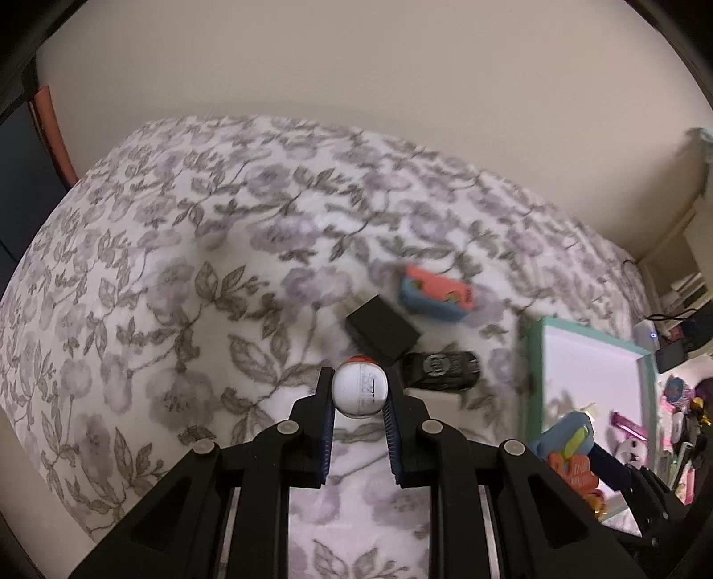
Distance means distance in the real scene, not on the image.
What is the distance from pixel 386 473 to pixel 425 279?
17.5 cm

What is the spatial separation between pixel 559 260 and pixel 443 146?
271 millimetres

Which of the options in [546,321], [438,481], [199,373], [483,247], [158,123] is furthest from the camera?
[158,123]

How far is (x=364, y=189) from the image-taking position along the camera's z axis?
33.0 cm

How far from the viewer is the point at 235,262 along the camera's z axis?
10.19 inches

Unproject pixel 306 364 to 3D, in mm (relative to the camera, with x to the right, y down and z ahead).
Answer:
(-41, 49, 221)

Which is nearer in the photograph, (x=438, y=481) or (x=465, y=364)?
(x=438, y=481)

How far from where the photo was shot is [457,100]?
336mm

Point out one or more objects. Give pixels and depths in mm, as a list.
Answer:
- small white-and-red capsule (360, 387): 99 mm
- floral bedspread (178, 276): 244 mm

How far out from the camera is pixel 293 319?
0.24m

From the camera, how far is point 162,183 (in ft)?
1.03

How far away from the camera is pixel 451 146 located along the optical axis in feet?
1.31

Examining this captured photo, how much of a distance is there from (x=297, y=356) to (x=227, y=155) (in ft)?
1.13

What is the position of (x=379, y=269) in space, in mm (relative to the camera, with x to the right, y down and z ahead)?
(24, -37, 273)

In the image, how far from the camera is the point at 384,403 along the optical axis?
0.10m

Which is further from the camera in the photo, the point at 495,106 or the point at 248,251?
the point at 495,106

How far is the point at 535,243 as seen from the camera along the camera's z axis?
32.8 centimetres

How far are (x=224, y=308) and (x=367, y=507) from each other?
0.698ft
